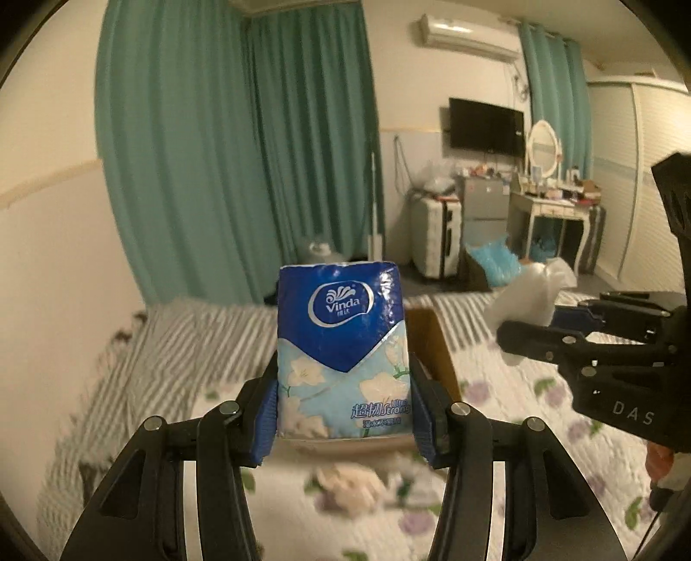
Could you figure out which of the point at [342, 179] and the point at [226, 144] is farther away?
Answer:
the point at [342, 179]
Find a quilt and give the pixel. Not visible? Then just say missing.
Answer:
[522, 394]
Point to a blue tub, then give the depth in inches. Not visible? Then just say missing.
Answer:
missing
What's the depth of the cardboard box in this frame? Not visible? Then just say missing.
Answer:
approx. 15.5 inches
